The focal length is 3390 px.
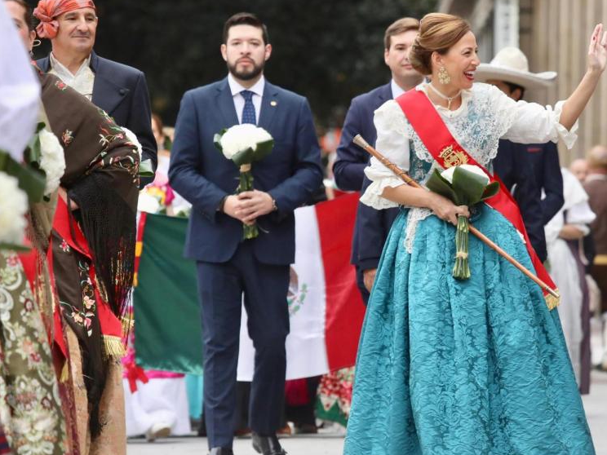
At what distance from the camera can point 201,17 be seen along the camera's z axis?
64.3 meters

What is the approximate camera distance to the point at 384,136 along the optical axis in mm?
14365

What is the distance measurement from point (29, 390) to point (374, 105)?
8.21 meters

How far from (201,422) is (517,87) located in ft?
10.6

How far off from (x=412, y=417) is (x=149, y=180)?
182 centimetres

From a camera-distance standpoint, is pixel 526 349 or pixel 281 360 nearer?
pixel 526 349

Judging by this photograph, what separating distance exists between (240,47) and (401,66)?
102 centimetres

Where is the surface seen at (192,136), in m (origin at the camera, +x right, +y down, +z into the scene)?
(-0.58, -0.47, 17.69)

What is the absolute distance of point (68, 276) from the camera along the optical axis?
496 inches

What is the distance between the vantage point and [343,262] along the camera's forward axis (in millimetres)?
20608

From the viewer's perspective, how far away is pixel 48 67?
14.9m

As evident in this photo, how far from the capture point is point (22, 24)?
12327mm

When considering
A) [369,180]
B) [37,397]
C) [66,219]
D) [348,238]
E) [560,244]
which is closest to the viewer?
[37,397]

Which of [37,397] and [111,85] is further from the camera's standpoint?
[111,85]

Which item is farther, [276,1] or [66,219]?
[276,1]

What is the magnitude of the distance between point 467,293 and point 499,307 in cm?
14

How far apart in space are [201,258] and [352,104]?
1512 mm

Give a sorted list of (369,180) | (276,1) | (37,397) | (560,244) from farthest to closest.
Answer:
(276,1), (560,244), (369,180), (37,397)

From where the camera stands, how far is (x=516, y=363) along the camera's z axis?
13651mm

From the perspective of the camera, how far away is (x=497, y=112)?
14425mm

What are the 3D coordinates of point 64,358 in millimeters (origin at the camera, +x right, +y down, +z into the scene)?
(-812, 444, 11497)

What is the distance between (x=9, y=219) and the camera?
8.06 metres

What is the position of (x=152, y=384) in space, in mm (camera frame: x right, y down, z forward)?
(-932, 973, 20990)
